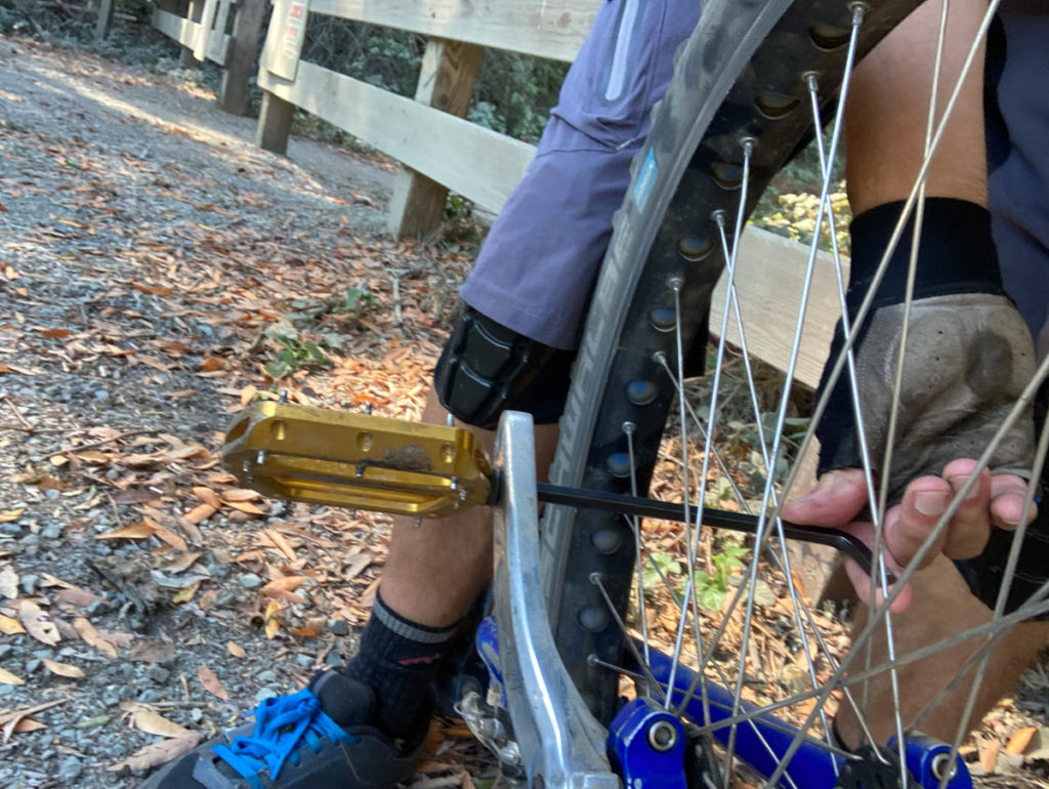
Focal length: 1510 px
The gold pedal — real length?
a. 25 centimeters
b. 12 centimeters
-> b
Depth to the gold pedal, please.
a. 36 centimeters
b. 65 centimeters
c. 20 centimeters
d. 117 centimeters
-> b
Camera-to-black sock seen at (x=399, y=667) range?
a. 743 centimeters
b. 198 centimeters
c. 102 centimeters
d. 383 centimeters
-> c
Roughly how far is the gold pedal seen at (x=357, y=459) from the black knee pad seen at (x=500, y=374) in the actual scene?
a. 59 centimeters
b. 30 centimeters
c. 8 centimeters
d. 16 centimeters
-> b
